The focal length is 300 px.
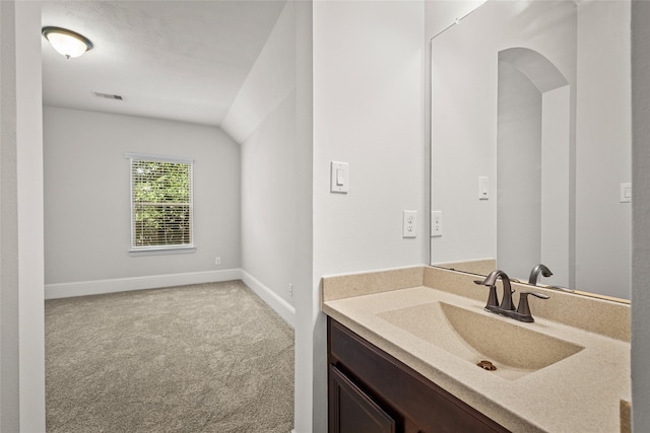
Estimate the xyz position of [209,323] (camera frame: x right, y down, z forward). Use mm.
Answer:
(-1220, 1139, 3123)

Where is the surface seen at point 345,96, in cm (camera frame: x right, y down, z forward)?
(9, -53, 130)

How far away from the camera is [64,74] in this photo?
3.17 m

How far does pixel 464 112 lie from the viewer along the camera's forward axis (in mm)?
1422

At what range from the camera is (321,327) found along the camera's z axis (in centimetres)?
125

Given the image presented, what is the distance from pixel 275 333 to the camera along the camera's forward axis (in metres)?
2.90

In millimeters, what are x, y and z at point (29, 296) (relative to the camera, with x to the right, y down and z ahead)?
(-959, 261, 959)

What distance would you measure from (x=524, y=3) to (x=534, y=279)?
3.53 feet

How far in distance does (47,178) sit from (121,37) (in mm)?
2712

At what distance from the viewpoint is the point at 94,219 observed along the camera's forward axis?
428 cm

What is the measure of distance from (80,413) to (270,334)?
145 cm

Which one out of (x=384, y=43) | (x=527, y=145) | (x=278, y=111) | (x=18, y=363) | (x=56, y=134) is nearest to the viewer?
(x=18, y=363)

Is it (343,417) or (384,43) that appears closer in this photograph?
(343,417)

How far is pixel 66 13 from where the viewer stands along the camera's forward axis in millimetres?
2182

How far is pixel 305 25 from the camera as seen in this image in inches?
49.9

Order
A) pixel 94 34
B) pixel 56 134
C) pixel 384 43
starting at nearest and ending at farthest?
pixel 384 43
pixel 94 34
pixel 56 134

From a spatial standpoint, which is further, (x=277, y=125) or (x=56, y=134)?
(x=56, y=134)

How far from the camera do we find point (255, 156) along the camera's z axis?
14.2ft

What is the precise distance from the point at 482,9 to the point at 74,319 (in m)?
4.47

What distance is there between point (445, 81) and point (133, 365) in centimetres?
290

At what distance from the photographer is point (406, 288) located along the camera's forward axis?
1455 millimetres

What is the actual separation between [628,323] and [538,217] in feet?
1.37
